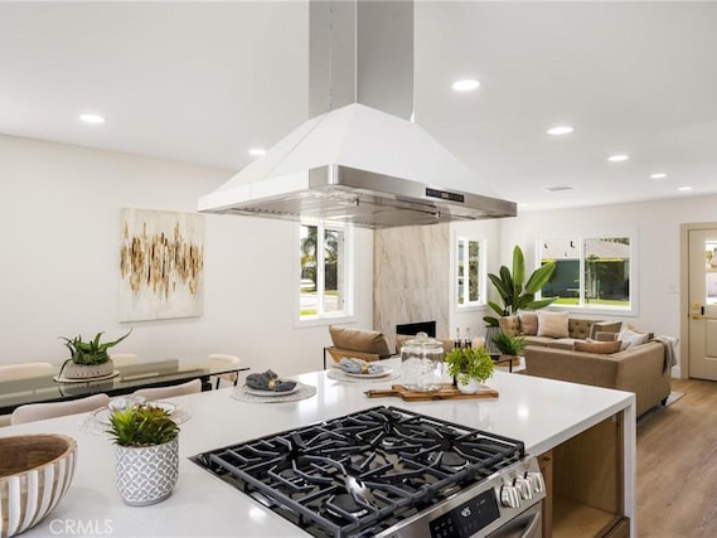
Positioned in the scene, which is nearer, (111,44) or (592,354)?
(111,44)

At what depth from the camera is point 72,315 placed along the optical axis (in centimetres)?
397

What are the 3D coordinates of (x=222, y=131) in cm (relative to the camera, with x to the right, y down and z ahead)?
(-104, -105, 362)

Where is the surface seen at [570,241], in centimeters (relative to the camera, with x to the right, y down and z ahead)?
(356, -47, 809)

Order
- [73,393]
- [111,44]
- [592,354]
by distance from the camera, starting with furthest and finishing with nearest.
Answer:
[592,354] → [73,393] → [111,44]

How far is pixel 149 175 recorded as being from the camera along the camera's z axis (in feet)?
14.5

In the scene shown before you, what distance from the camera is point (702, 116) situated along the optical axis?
3.24 metres

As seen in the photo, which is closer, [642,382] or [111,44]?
[111,44]

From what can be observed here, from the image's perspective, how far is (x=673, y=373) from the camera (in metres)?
6.86

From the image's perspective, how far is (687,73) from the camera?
8.40 feet

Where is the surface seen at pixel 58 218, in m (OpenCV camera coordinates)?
(-2.49, -0.42, 3.90)

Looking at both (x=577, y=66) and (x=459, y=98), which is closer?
(x=577, y=66)

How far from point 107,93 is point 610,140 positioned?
3653 millimetres

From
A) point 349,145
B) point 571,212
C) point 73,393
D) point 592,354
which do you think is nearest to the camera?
point 349,145

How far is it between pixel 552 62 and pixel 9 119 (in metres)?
3.51

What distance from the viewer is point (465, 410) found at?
1903 millimetres

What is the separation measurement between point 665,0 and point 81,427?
2.70 m

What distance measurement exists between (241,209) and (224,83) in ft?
4.34

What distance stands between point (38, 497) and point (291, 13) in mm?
1884

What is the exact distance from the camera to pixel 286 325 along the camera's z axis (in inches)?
214

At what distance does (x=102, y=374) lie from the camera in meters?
3.03

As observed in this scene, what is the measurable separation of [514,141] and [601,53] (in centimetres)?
158

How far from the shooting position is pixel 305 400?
2.02m
